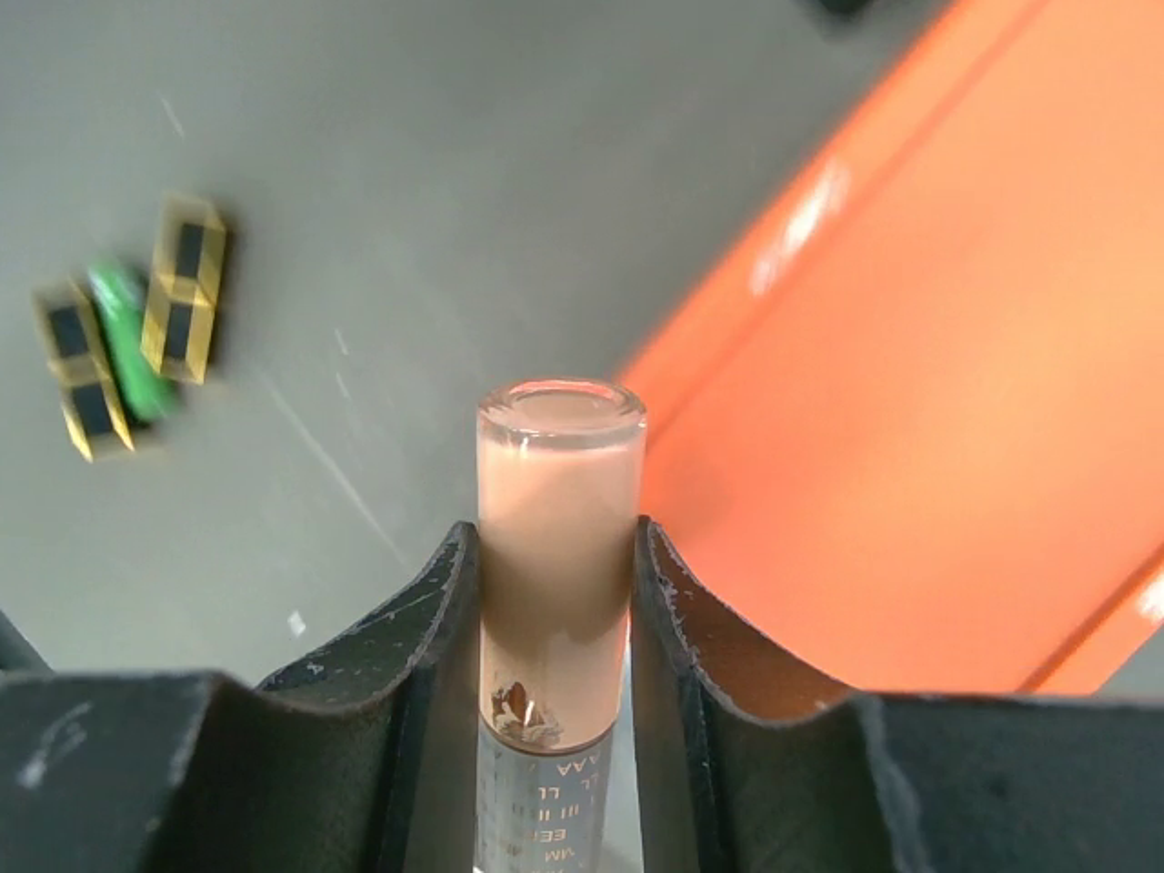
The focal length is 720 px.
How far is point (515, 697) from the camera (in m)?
0.137
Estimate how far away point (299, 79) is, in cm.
32.6
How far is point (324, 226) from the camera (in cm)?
33.4
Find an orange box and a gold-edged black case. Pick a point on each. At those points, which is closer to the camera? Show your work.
Orange box: pixel (903, 399), depth ~ 19.7 cm
Gold-edged black case: pixel (79, 362), depth ~ 32.1 cm
Compare the depths: 19.7 < 32.1
Closer to the camera: orange box
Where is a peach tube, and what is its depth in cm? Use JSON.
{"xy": [559, 441], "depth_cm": 11.9}
